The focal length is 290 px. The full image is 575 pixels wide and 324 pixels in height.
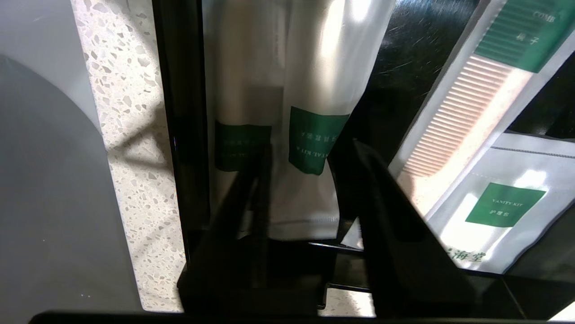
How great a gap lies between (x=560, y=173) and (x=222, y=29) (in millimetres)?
174

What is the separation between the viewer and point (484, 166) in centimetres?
14.6

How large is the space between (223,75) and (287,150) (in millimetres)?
48

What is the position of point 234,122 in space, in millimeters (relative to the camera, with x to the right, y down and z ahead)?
(-25, -20, 138)

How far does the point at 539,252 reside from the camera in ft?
0.564

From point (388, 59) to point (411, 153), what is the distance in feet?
0.162

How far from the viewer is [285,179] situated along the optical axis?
0.160 metres

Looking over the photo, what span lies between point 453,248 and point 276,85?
0.145 meters

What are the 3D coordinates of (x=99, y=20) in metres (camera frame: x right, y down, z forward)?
(-0.089, -0.068, 0.137)

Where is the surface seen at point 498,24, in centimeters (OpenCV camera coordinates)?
(8.1, -5.4, 11.1)

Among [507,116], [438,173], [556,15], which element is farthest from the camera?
[438,173]

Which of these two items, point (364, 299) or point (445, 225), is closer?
point (445, 225)

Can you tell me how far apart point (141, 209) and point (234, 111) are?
0.359 ft

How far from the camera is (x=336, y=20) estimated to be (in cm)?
10.8

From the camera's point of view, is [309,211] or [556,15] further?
[309,211]

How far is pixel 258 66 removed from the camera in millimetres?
124

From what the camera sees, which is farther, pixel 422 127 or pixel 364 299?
pixel 364 299

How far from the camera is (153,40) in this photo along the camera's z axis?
0.460 feet

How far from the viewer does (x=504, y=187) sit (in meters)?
0.151

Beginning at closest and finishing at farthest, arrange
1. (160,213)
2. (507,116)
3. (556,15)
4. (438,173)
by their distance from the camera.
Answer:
(556,15) < (507,116) < (438,173) < (160,213)

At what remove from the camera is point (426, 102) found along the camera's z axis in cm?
13.2

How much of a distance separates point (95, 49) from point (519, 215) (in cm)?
23.8

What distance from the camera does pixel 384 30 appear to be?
11.4 cm
